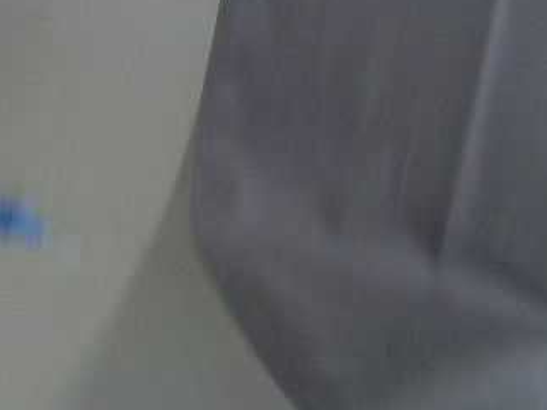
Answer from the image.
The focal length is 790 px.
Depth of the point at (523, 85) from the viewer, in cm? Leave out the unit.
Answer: 31.1
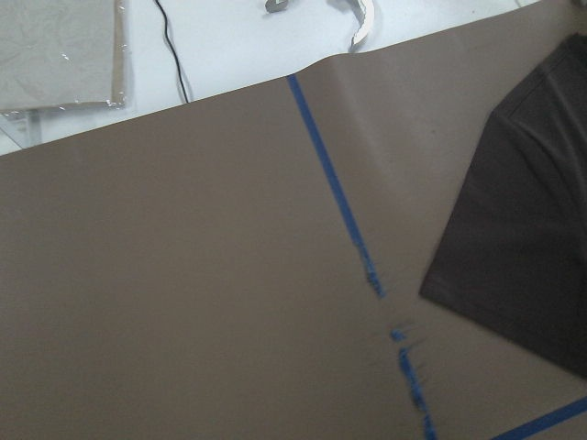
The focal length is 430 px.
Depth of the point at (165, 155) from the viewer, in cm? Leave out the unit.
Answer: 43.3
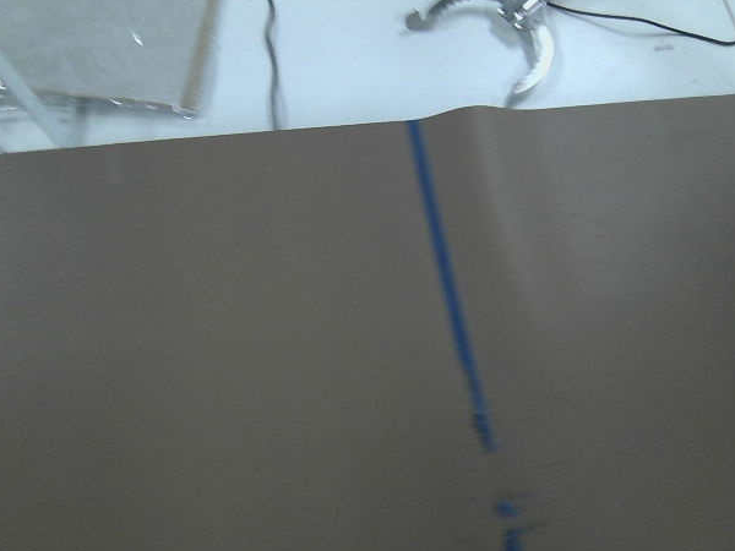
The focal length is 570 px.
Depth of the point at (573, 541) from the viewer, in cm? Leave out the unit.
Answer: 36.7
